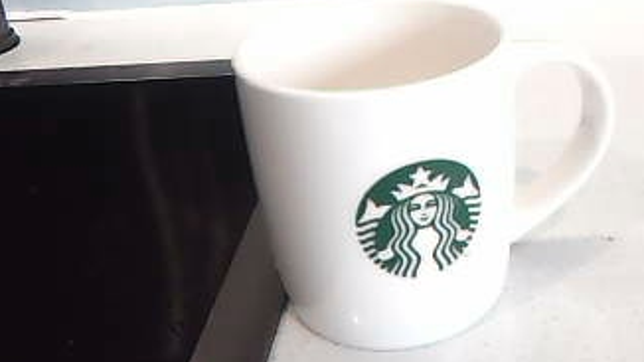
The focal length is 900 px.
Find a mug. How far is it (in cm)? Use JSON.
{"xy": [376, 103], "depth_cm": 23.9}
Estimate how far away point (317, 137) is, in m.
0.246
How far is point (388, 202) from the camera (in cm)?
25.1
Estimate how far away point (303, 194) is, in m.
0.257
